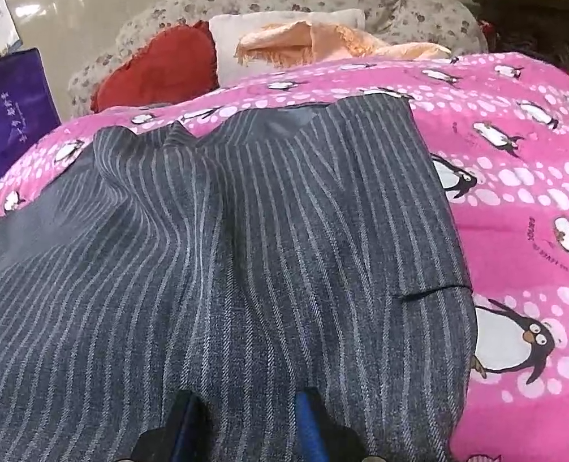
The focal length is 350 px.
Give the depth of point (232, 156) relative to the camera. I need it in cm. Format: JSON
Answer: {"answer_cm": 22.6}
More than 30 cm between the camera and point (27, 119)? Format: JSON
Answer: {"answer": true}
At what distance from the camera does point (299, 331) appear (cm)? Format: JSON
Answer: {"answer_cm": 12.4}
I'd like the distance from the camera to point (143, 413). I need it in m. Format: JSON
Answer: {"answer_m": 0.105}
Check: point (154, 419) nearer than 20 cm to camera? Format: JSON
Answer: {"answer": true}
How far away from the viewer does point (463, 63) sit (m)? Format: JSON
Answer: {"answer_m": 0.507}
